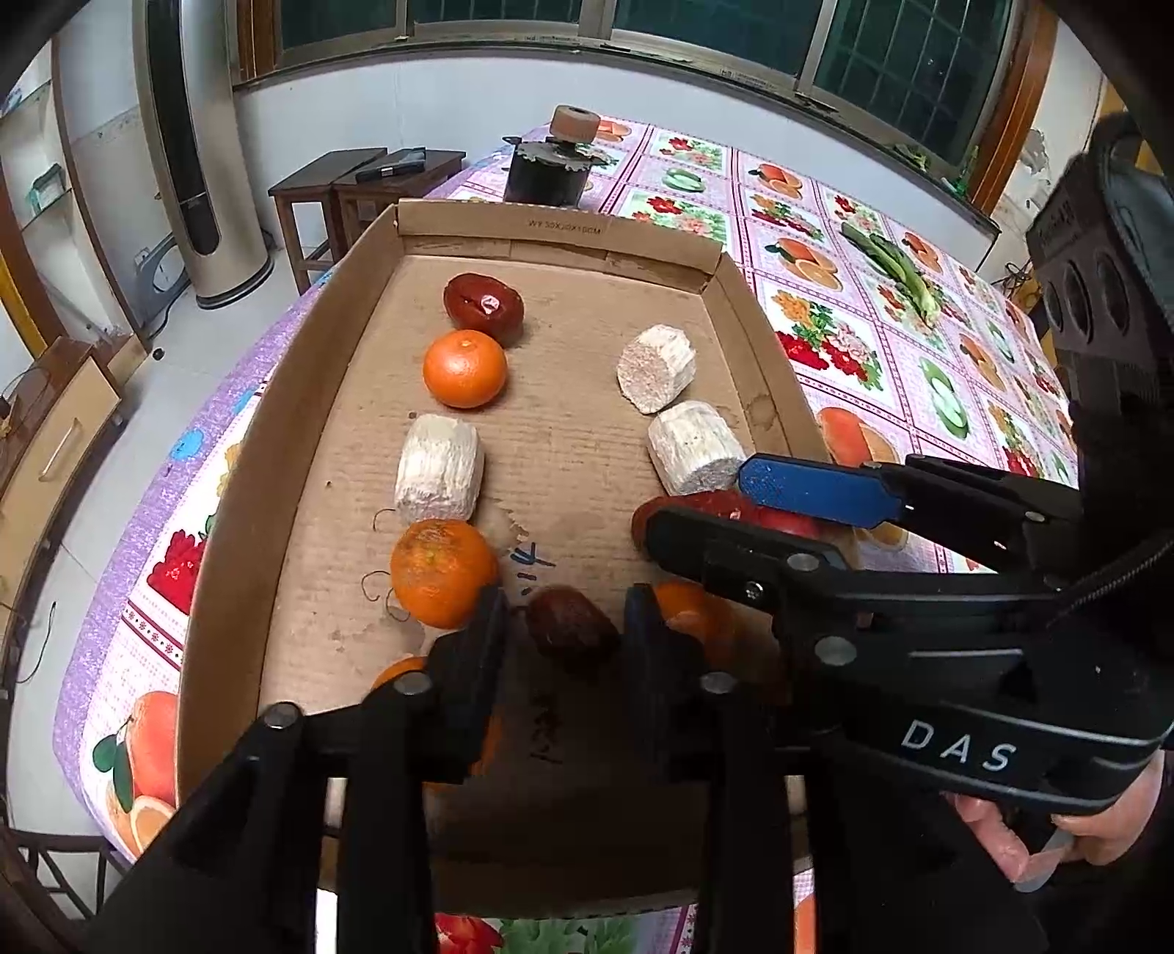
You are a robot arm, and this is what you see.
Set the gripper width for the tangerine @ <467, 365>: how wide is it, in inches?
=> 1.3 in
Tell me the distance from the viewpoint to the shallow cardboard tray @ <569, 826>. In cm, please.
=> 10.7 cm
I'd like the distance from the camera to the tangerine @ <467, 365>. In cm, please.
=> 16.5 cm
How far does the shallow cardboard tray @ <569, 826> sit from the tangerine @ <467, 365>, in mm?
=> 163 mm
